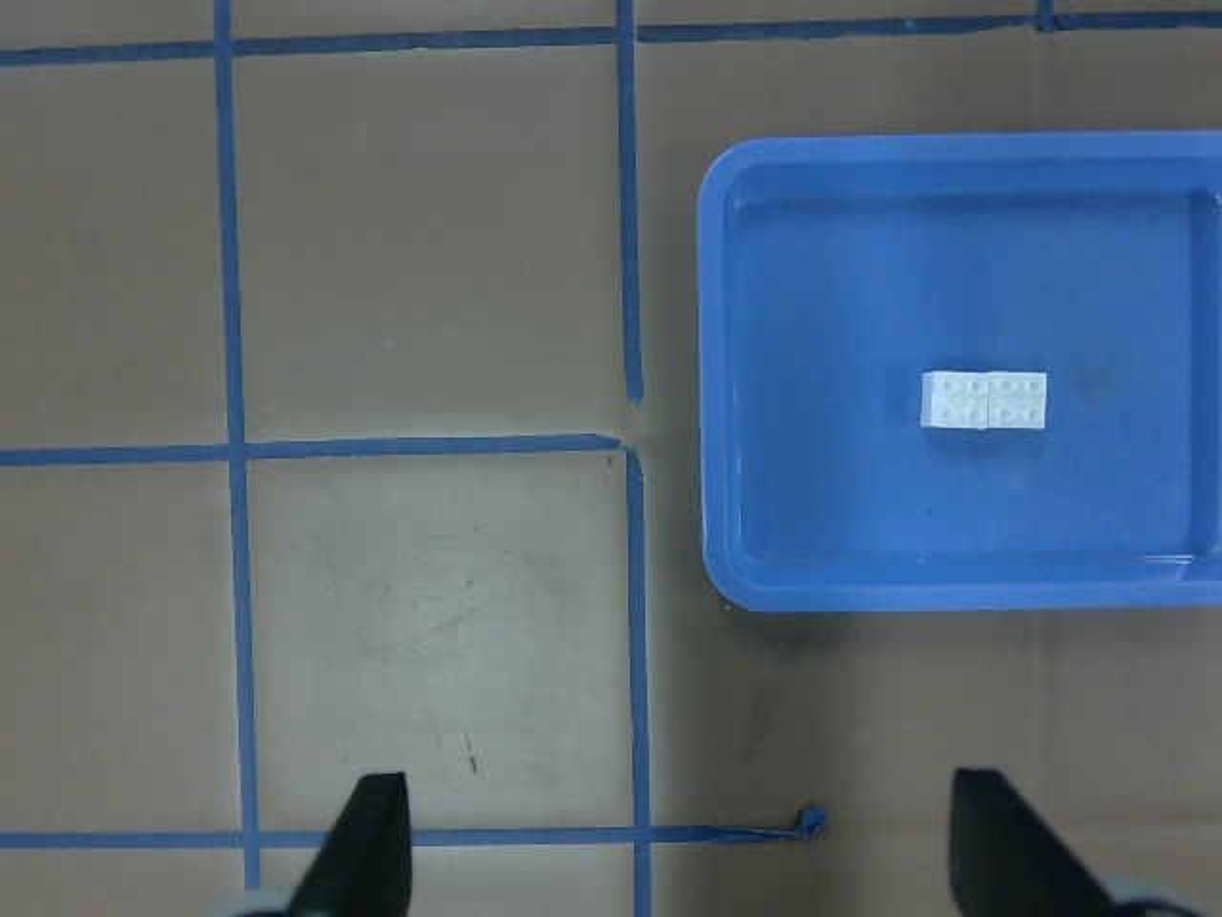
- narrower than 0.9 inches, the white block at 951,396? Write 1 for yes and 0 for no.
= 0
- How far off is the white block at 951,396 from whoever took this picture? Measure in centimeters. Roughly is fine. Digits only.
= 51
